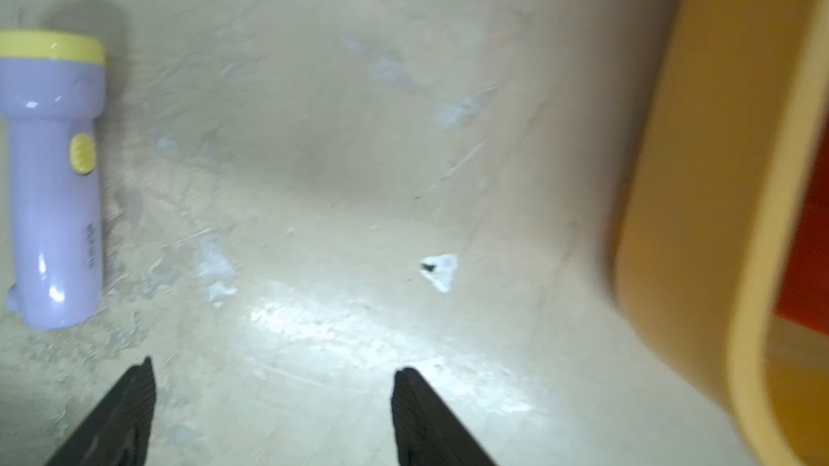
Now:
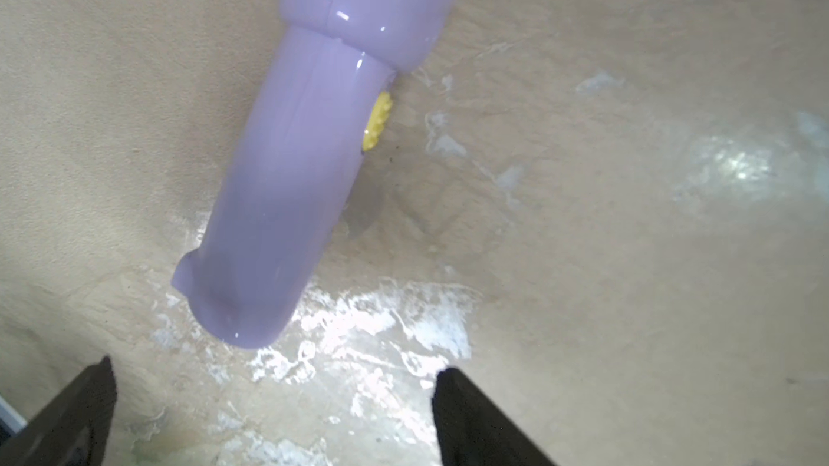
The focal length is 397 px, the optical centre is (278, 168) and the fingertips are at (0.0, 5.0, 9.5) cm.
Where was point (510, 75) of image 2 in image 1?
[181, 86]
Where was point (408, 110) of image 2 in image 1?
[133, 133]
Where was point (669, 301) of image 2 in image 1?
[329, 181]
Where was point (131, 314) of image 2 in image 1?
[18, 349]
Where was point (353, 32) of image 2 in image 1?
[41, 112]
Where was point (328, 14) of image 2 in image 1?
[21, 108]
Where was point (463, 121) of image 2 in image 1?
[166, 125]
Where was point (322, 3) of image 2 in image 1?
[11, 104]
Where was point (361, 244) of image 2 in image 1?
[141, 231]
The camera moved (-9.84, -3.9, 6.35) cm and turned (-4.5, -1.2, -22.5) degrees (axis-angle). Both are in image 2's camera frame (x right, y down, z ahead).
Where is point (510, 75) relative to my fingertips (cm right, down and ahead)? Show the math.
Match in image 1: (181, 86)
Lens distortion: small
Corrected for the turn = (181, 86) rotated by (4.5, 1.2, 22.5) degrees = (233, 24)
Disparity in x = 233 - 510 = -277 px
Pixels from centre = 233 - 278 = -45 px
Depth = (focal length × move right - pixels from centre × move ahead) / disparity = (397 × (-9.84) - (-45) × 6.35) / (-277) = (-3906.48 - (-285.75)) / (-277) = -3620.73 / (-277) = 13.1 cm
Right of the camera ≈ 7.7 cm
Down from the camera ≈ -2.9 cm
From the fingertips = (right, down, depth) - fingertips = (7.7, -2.9, 13.1) - (0.0, 5.0, 9.5) = (7.7, -7.9, 3.6) cm
If I closed now, would that point be between the fingertips? no
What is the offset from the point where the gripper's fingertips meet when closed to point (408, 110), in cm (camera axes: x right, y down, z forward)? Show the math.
Match in image 1: (133, 133)
Lens distortion: small
Corrected for the turn = (133, 133) rotated by (4.5, 1.2, 22.5) degrees = (171, 50)
Disparity in x = 171 - 408 = -237 px
Pixels from centre = 171 - 278 = -107 px
Depth = (focal length × move right - pixels from centre × move ahead) / disparity = (397 × (-9.84) - (-107) × 6.35) / (-237) = (-3906.48 - (-679.45)) / (-237) = -3227.03 / (-237) = 13.6 cm
Right of the camera = (x - centre x) × depth / focal length = (408 - 278) × 13.6 / 397 = 4.5 cm
Down from the camera = (y - centre y) × depth / focal length = (110 - 168) × 13.6 / 397 = -2.0 cm
From the fingertips = (right, down, depth) - fingertips = (4.5, -2.0, 13.6) - (0.0, 5.0, 9.5) = (4.5, -7.0, 4.1) cm
If I closed now, would that point be between the fingertips? no
